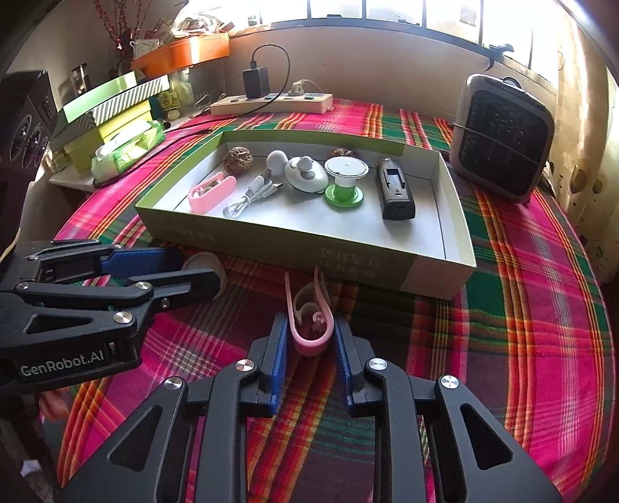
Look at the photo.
(1) Compute the depth of the surface at (150, 194) in camera coordinates. Measure in inches. No need to be exact.
Solution: approx. 6 inches
(2) Depth to the surface at (178, 116), please. Measure in inches. No need to be exact.
Solution: approx. 19 inches
(3) Which is closest to the camera between the surface at (238, 266) and the surface at (218, 89)?
Solution: the surface at (238, 266)
(4) Can you tell how far the surface at (378, 382) is from the camera in inches? No need to be exact.
Solution: approx. 3 inches
(5) Can you tell how far the surface at (253, 99) is from the camera in inches? No need to be exact.
Solution: approx. 16 inches
(6) At what distance from the camera does the surface at (363, 245) appear in inches? No need to be exact.
Solution: approx. 5 inches
